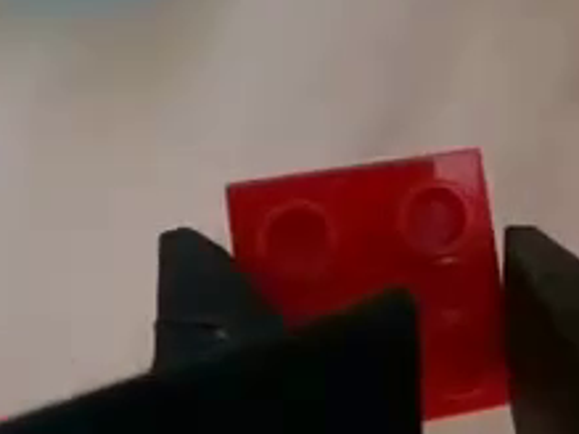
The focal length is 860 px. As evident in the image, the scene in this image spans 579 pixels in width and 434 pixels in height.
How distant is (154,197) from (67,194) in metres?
0.02

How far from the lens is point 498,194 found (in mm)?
212

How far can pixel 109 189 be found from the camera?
19.8 centimetres

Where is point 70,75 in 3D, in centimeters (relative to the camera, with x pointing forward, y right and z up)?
(20.2, -4.9, 3.3)

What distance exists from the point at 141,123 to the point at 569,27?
11.7cm

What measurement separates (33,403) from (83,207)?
0.04 meters

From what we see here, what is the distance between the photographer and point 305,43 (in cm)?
21.2

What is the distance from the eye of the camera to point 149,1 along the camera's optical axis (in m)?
0.21

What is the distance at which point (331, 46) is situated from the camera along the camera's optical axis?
0.698ft

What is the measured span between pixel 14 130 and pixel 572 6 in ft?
0.48

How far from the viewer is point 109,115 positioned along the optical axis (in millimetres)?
201

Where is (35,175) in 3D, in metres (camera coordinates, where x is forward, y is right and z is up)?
(0.196, -0.054, 0.010)

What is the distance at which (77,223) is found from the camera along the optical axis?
196 millimetres

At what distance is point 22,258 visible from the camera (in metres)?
0.19

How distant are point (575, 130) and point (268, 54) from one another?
8.3 cm

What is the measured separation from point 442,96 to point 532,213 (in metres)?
0.04

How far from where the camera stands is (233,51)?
0.21 m

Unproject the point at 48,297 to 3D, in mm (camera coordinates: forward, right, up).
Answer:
(192, -49, -16)
